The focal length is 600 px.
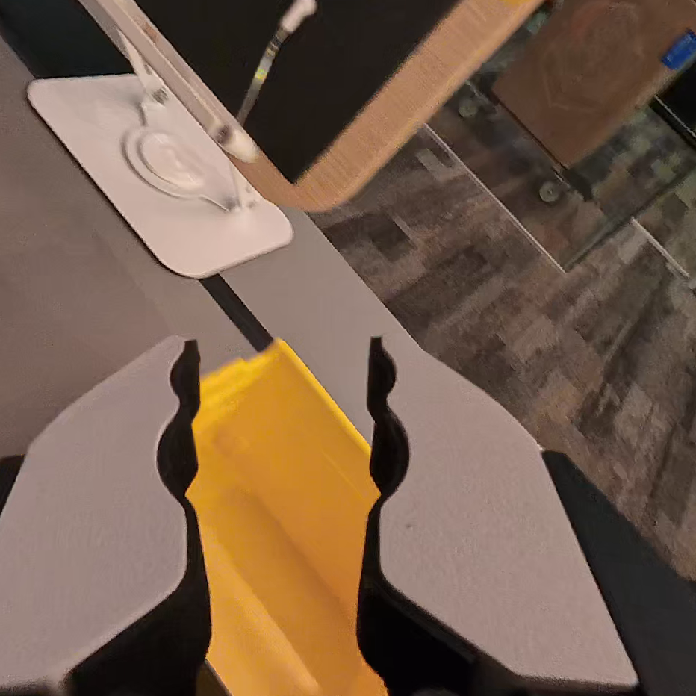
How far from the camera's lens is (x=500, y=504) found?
0.283 feet

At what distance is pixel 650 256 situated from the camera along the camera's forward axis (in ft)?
11.85

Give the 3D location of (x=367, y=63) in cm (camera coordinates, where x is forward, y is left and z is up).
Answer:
(36.7, -0.9, 16.7)

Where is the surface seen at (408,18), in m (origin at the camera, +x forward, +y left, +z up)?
(0.358, -0.032, 0.187)

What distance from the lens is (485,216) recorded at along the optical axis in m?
2.68

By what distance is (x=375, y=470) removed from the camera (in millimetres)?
108

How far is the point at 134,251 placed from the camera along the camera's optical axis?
1.553ft

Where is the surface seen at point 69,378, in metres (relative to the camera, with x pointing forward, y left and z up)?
(0.379, 0.185, -0.021)

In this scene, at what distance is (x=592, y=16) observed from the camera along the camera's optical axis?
2683mm

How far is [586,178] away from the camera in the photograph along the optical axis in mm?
2999

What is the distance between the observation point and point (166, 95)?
56.5 centimetres

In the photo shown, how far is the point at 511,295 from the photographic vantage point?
2.40 meters
